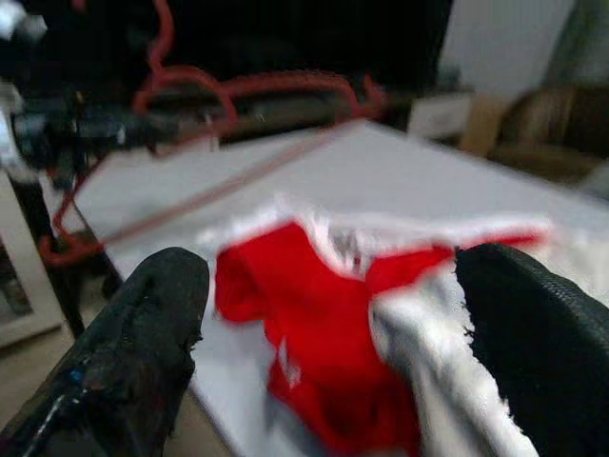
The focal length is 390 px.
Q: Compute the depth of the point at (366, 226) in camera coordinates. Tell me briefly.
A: Looks like 49.8 centimetres.
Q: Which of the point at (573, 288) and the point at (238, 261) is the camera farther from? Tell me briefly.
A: The point at (238, 261), by depth.
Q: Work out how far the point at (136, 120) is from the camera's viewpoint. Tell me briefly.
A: Roughly 35.6 centimetres.
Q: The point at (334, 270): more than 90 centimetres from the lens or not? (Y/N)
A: N
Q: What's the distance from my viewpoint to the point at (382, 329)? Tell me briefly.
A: Maybe 27.1 centimetres.
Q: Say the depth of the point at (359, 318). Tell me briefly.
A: 32.6 centimetres from the camera.
